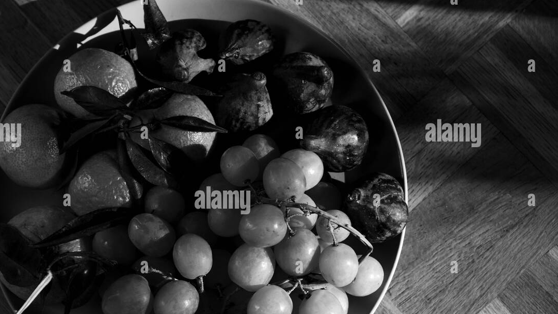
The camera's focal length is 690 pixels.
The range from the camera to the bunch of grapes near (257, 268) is 44.5 centimetres.
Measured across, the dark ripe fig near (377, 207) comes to 4.1 centimetres.
